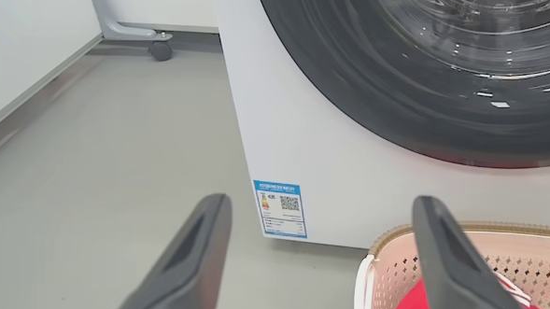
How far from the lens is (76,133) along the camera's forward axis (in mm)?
1046

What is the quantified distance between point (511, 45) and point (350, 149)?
0.21 metres

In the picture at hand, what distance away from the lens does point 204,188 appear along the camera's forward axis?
831 millimetres

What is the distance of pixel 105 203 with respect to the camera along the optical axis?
84.1 centimetres

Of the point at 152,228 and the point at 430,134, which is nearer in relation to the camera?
the point at 430,134

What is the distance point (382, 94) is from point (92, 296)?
0.50 metres

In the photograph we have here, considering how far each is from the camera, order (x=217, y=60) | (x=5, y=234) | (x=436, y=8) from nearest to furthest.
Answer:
(x=436, y=8) → (x=5, y=234) → (x=217, y=60)

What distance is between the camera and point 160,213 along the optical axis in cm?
79.7

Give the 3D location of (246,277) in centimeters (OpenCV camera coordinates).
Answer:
(-3.8, 17.4, 66.1)

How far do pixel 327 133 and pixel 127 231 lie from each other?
1.354ft

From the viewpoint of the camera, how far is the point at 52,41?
1115mm

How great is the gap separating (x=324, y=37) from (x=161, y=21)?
896 millimetres

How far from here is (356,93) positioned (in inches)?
17.55

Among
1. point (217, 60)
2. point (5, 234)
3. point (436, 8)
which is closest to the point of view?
point (436, 8)

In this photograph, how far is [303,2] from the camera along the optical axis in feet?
1.36

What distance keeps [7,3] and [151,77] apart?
1.157 ft

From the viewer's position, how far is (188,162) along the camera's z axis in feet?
2.95

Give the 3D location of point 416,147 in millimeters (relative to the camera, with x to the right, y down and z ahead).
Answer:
(146, -5, 456)

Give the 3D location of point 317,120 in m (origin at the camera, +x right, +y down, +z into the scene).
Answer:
(0.049, -0.037, 0.520)

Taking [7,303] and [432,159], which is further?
[7,303]

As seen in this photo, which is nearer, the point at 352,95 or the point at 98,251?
the point at 352,95

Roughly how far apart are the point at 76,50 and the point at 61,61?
0.06 m

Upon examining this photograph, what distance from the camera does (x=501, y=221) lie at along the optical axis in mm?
522
